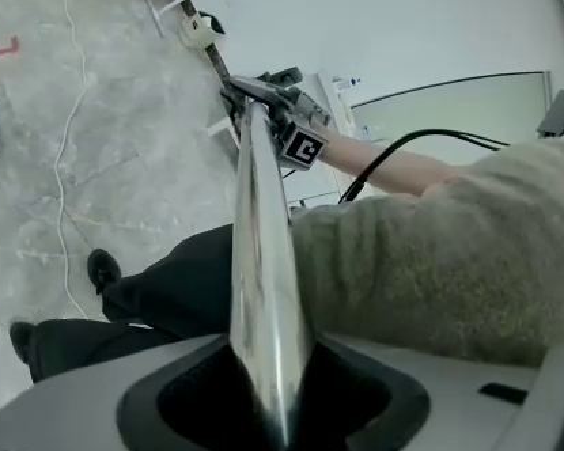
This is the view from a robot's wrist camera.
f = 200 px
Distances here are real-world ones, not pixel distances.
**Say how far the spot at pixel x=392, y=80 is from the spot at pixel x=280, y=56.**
approximately 0.780 m

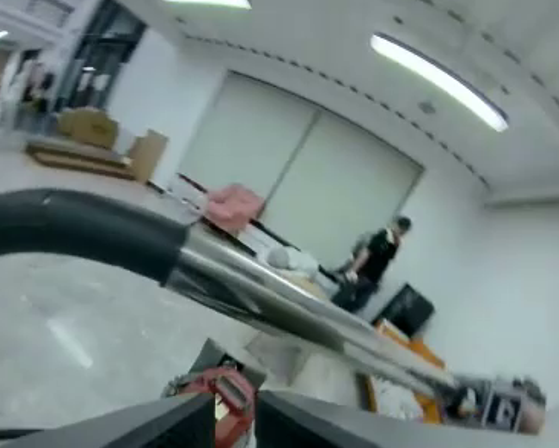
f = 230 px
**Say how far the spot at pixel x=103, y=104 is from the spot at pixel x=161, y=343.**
approximately 5.773 m

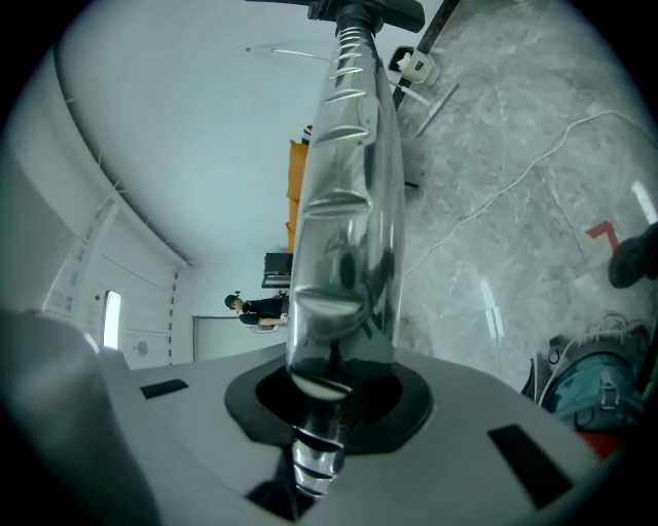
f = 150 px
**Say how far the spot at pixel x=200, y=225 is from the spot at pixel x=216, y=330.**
approximately 1.930 m

